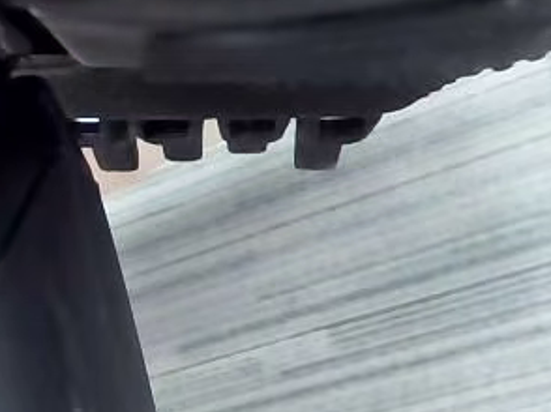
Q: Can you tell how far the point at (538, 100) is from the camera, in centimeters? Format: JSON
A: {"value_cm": 61.5}
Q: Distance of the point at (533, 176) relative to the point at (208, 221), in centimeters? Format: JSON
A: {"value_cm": 32.4}
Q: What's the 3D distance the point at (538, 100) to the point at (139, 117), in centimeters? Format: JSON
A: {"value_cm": 59.5}
